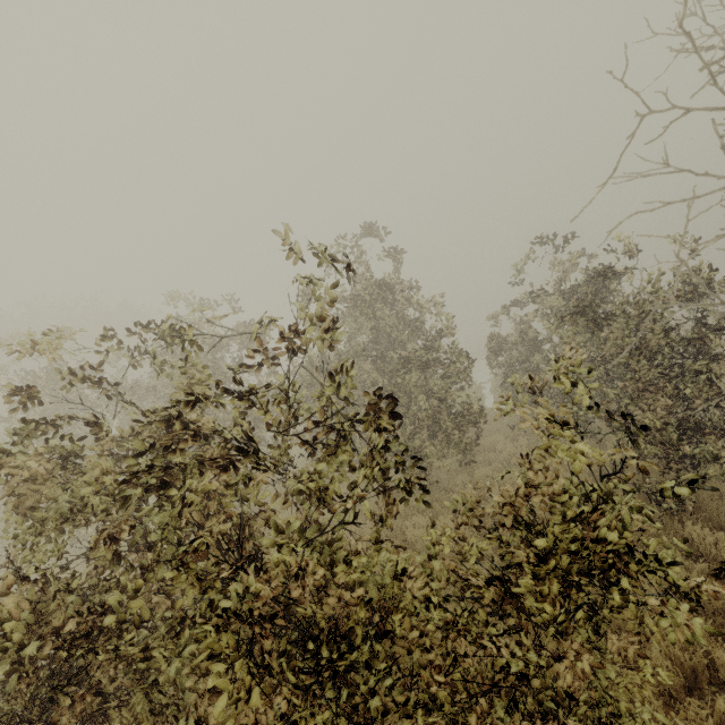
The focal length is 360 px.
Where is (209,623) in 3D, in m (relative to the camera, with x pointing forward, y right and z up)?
(1.53, -0.65, -1.10)

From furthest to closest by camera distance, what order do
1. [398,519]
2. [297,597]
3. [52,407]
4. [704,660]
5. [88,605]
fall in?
[52,407] > [398,519] > [704,660] > [88,605] > [297,597]

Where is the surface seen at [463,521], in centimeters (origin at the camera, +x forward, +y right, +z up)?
(226, 63, -99)

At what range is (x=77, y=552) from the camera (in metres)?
12.1

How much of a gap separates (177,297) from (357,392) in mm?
6041

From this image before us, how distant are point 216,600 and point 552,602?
1.74 m

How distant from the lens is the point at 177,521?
235 centimetres

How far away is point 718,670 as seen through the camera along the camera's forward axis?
3.75m

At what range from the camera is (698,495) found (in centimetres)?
562

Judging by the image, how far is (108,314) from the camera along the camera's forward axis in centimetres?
3178

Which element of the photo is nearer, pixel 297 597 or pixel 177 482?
pixel 297 597

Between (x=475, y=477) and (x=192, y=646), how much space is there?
7702 mm

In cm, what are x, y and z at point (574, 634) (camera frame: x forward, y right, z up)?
(160, 94, -120)

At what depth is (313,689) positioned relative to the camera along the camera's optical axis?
195 cm

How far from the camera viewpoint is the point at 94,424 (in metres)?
3.00

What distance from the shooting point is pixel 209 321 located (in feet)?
10.1

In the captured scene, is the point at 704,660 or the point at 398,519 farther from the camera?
the point at 398,519

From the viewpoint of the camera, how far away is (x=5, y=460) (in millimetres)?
2758

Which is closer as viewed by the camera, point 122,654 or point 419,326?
point 122,654

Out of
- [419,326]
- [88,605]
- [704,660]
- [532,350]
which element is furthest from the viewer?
[532,350]

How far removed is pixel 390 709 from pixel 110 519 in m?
2.65
